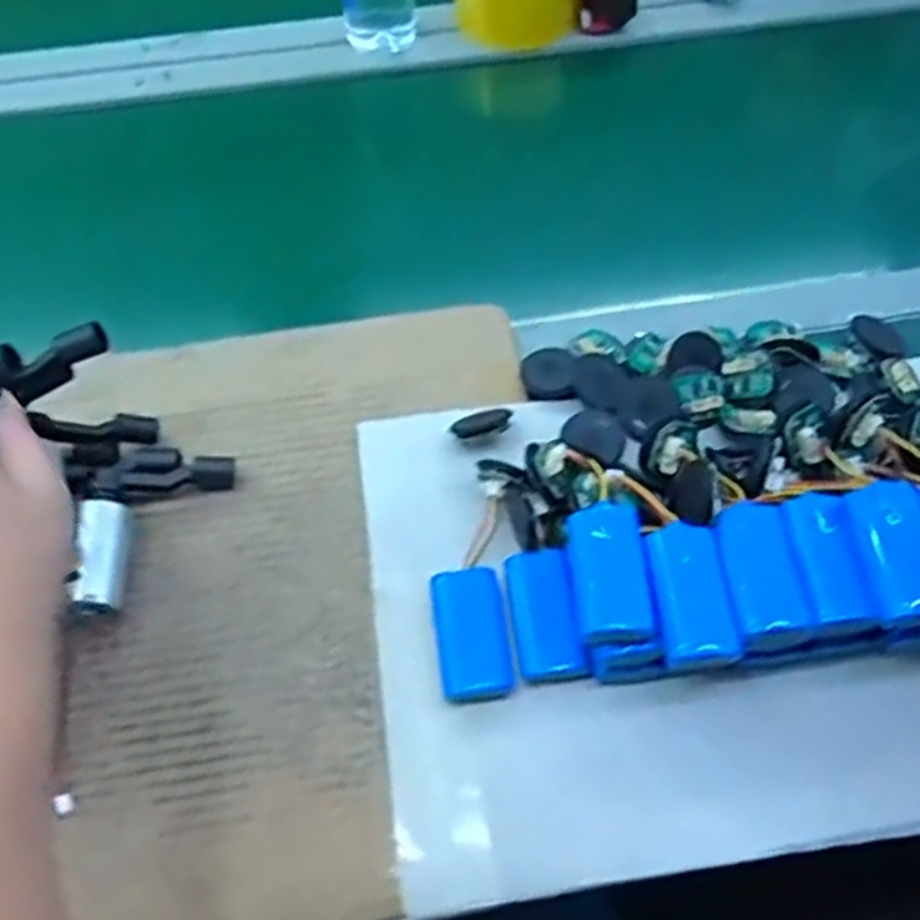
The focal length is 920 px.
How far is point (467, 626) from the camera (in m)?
0.47
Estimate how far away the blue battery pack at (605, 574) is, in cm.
45.4
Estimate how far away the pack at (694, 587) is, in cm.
45.1
